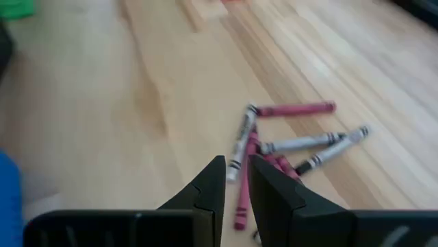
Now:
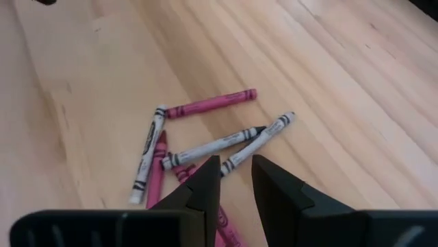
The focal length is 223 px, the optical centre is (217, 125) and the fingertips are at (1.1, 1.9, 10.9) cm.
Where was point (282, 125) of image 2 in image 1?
[361, 134]
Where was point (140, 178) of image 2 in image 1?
[237, 158]
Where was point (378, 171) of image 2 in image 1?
out of view
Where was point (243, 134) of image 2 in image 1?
[327, 137]
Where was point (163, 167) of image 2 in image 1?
[261, 151]
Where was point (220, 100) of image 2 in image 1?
[304, 107]
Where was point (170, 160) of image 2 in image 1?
[267, 146]
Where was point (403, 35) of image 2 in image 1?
out of view
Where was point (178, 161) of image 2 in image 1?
[274, 149]
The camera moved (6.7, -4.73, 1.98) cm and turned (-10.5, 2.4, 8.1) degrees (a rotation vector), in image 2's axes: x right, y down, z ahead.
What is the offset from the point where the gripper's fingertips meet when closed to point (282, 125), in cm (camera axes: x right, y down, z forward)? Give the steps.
Match in image 1: (361, 134)
Lens distortion: small
Corrected for the turn = (361, 134) rotated by (10.5, -2.4, -8.1) degrees = (347, 74)
Shift in x = 347 − 282 = 65 px
Pixels from centre = 347 − 217 = 130 px
Depth = (focal length × move right − pixels from centre × move ahead) ÷ shift = (223 × 6.7 − 130 × 1.98) ÷ 65 = (1494.1 − 257.4) ÷ 65 = 1236.7 ÷ 65 = 19.0 cm
Right of the camera = (x − centre x) × depth ÷ focal length = (282 − 217) × 19.0 ÷ 223 = 5.5 cm
Down from the camera = (y − centre y) × depth ÷ focal length = (125 − 125) × 19.0 ÷ 223 = 0.0 cm
Offset = (right, down, depth) − fingertips = (5.5, 0.0, 19.0) − (1.1, 1.9, 10.9) = (4.4, -1.9, 8.1) cm
If I closed now, would that point be between the fingertips? no
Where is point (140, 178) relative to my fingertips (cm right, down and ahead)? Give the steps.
Match in image 1: (237, 158)
Lens distortion: small
Corrected for the turn = (237, 158) rotated by (10.5, -2.4, -8.1) degrees = (229, 115)
Shift in x = 229 − 140 = 89 px
Pixels from centre = 229 − 217 = 12 px
Depth = (focal length × move right − pixels from centre × move ahead) ÷ shift = (223 × 6.7 − 12 × 1.98) ÷ 89 = (1494.1 − 23.76) ÷ 89 = 1470.34 ÷ 89 = 16.5 cm
Right of the camera = (x − centre x) × depth ÷ focal length = (140 − 217) × 16.5 ÷ 223 = -5.7 cm
Down from the camera = (y − centre y) × depth ÷ focal length = (178 − 125) × 16.5 ÷ 223 = 3.9 cm
Offset = (right, down, depth) − fingertips = (-5.7, 3.9, 16.5) − (1.1, 1.9, 10.9) = (-6.8, 2.0, 5.6) cm
If I closed now, would that point be between the fingertips? no
